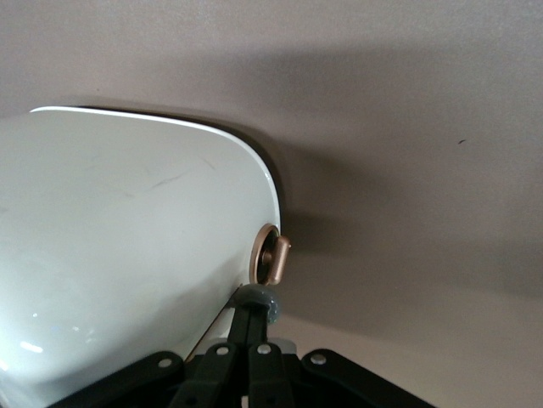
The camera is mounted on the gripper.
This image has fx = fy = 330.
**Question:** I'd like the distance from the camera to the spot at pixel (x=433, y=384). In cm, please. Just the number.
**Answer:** 25.1

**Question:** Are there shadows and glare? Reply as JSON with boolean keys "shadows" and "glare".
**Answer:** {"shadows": true, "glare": true}

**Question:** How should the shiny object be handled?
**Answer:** Gently, to avoid scratching its surface.

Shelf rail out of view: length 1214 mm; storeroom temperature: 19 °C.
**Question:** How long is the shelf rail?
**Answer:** The shelf rail is 1214 mm long.

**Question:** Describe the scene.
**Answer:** A glossy white object with a rounded corner fills the left side, with a copper-coloured fitting at its edge. Behind it is a plain beige-grey surface with soft shadows. The black gripper reaches in from the bottom.

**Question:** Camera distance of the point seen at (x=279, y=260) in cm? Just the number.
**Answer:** 19.5

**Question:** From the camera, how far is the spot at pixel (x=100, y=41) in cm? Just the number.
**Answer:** 22.3

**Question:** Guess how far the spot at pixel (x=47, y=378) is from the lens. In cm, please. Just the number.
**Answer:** 9.6

